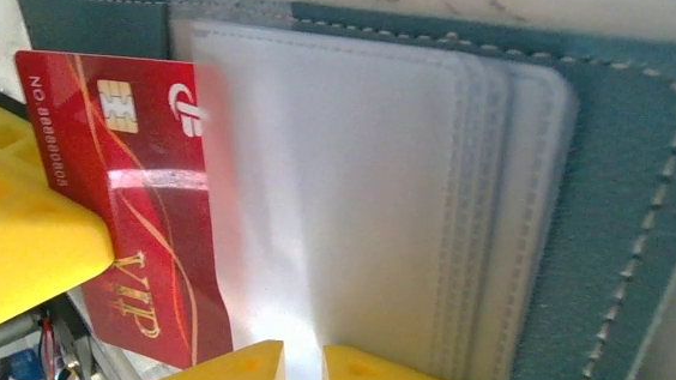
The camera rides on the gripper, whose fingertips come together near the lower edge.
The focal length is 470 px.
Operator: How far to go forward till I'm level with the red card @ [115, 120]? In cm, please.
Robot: 2.7
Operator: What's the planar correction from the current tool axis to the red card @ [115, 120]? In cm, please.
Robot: left: 4.1 / up: 4.2
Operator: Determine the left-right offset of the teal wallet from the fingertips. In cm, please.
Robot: right: 3.6
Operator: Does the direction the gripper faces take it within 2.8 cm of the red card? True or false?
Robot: false
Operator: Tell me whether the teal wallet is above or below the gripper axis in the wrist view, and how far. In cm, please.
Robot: up: 4.5
